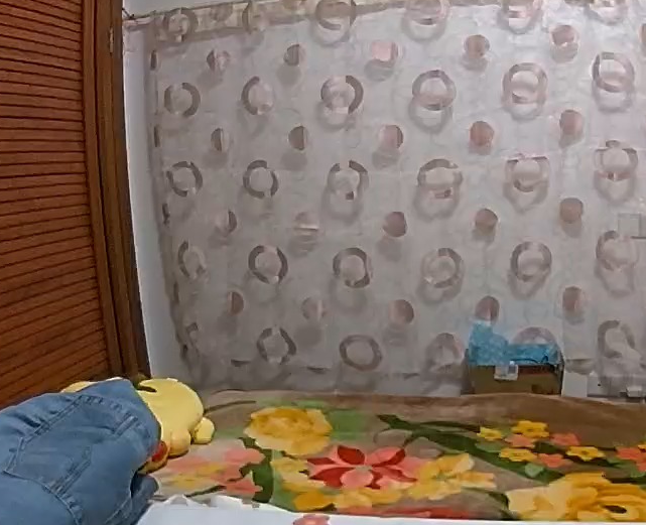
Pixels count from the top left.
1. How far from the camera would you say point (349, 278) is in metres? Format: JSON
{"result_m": 2.31}
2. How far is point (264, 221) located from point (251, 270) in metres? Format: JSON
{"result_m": 0.19}
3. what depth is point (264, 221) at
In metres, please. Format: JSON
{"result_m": 2.38}
